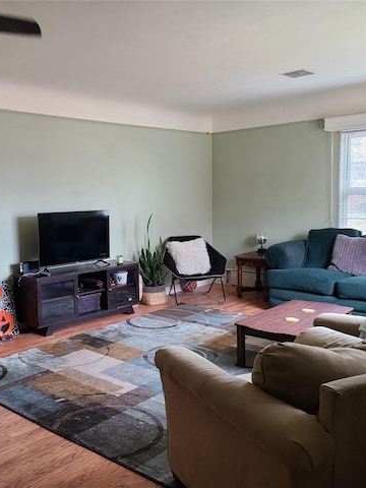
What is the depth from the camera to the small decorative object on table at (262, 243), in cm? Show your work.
Edge pixels: (261, 232), (261, 254)
Actual size parallel to the image plane ≈ 28.8 cm
Apparent size = 254 − 232 = 22 px
Focal length ≈ 460 px
Distance = focal length × actual size / apparent size = 460 × 28.8 / 22 = 602.2 cm
